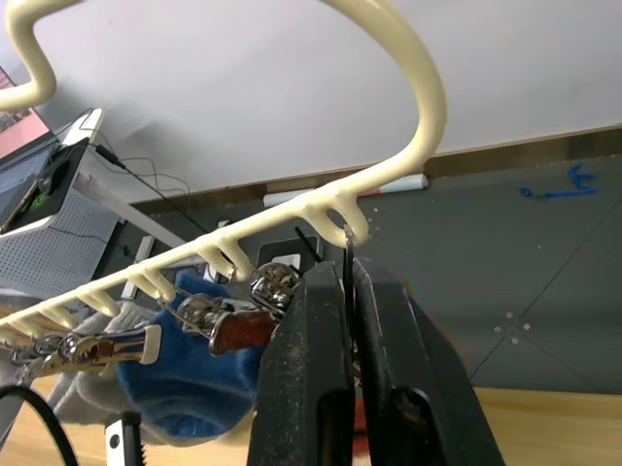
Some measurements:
<question>How far into the scene is pixel <297, 351>, counting from the camera in cm? Number only.</question>
<answer>6.4</answer>
<question>Which one's nearer, pixel <297, 362> or pixel <32, 147>?</question>
<answer>pixel <297, 362></answer>
<question>Work out how far pixel <376, 282> is from the camera's viewpoint. Give it in cm. Number only.</question>
<answer>8.1</answer>
<question>Estimate how far from the lens pixel <369, 316> is. Give it in cm. Number only.</question>
<answer>7.3</answer>
